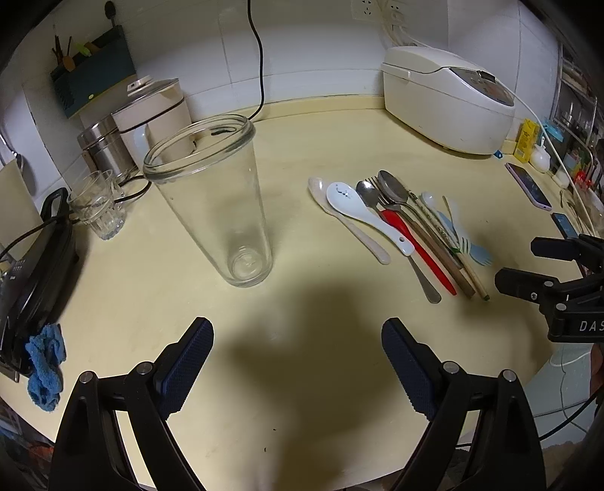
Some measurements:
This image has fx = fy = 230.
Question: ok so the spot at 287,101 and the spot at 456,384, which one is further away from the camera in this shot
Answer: spot at 287,101

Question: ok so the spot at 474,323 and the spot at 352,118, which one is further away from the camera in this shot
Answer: spot at 352,118

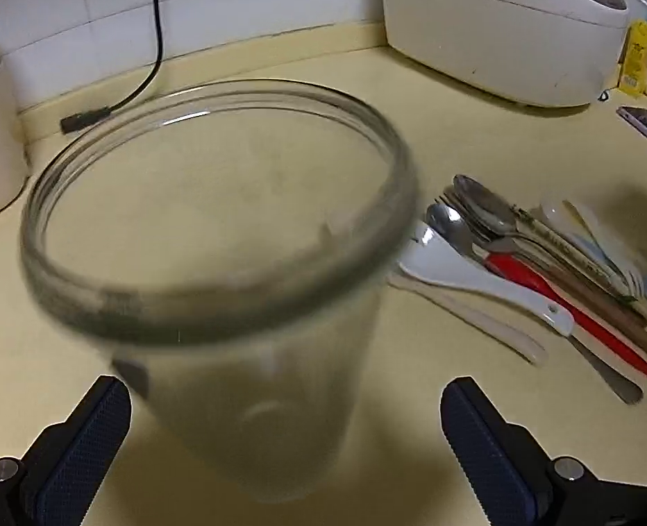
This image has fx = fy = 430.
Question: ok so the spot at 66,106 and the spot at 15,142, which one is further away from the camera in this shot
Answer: spot at 66,106

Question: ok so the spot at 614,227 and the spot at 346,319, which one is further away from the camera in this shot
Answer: spot at 614,227

